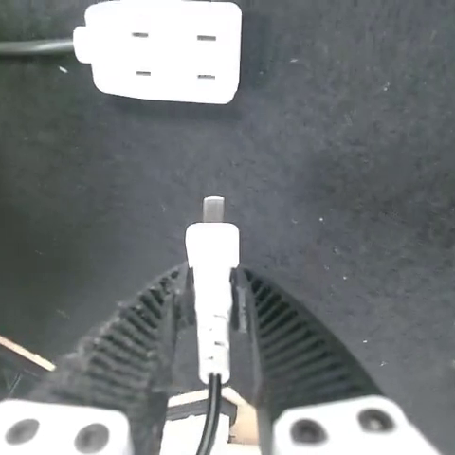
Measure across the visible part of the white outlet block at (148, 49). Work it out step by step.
Actual size ≈ 5.6 cm
Opposite edges: (74, 46), (240, 53)
Size in the image = √((240 − 74)² + (53 − 46)²) = 166 px
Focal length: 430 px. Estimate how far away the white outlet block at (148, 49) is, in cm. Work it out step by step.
Distance from the camera = focal length × actual size ÷ size in the image = 430 × 5.6 ÷ 166 = 14.5 cm
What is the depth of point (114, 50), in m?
0.137
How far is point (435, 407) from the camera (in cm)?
23.5
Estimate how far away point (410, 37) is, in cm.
14.9
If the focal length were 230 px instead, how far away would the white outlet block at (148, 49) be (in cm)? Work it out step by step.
Distance from the camera = focal length × actual size ÷ size in the image = 230 × 5.6 ÷ 166 = 7.8 cm
